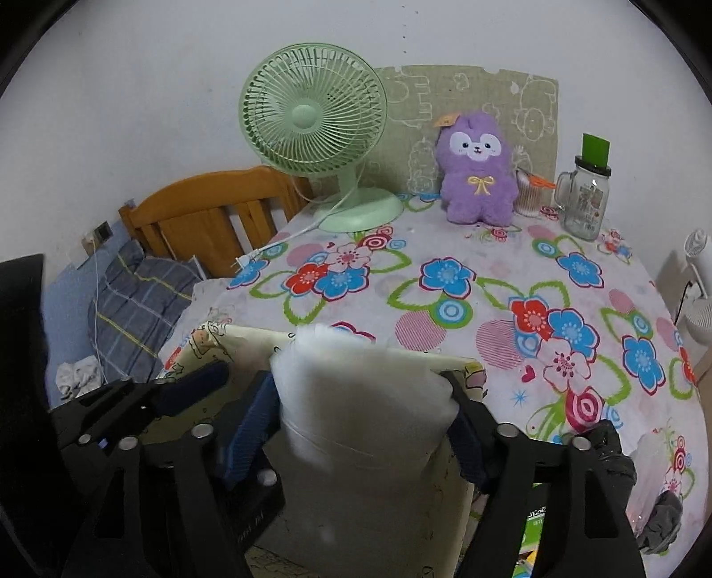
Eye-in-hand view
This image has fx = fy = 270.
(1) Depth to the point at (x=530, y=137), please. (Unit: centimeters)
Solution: Roughly 38.4 cm.
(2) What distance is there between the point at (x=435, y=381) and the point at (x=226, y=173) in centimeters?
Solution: Roughly 73.7 cm.
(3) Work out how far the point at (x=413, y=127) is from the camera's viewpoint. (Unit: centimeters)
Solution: Roughly 46.1 cm.
